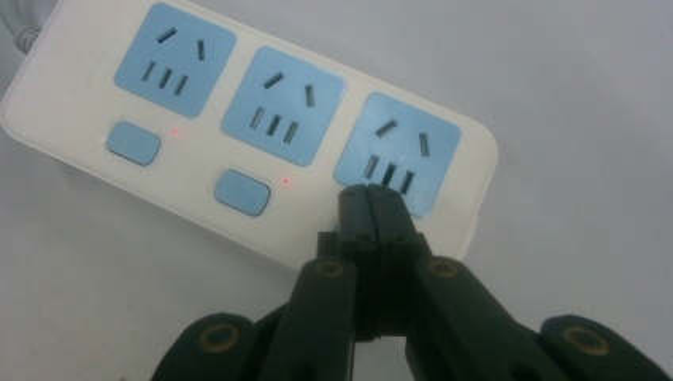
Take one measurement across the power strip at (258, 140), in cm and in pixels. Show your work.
True size: about 16.6 cm
Edges: (35, 47), (472, 230)
Size in pixels = sqrt((472 - 35)^2 + (230 - 47)^2) = 474 px
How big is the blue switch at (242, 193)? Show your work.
True size: about 1.8 cm
Edges: (217, 182), (265, 203)
Size in pixels = sqrt((265 - 217)^2 + (203 - 182)^2) = 52 px
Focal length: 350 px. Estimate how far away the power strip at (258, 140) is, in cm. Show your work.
Distance = focal length * true size / size in pixels = 350 * 16.6 / 474 = 12.3 cm
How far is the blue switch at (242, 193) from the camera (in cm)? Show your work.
Distance = focal length * true size / size in pixels = 350 * 1.8 / 52 = 12.1 cm
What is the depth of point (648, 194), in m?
0.145
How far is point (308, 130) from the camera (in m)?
0.117
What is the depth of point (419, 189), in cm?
11.5
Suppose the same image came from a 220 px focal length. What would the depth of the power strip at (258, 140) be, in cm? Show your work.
Distance = focal length * true size / size in pixels = 220 * 16.6 / 474 = 7.7 cm
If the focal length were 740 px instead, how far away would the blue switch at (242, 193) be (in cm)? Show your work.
Distance = focal length * true size / size in pixels = 740 * 1.8 / 52 = 25.6 cm
